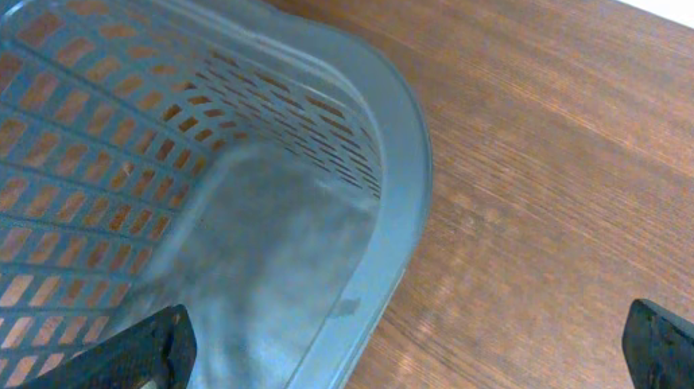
Q: Is the grey basket located at (155,78) on the left or right of the gripper as seen in the photo?
A: left
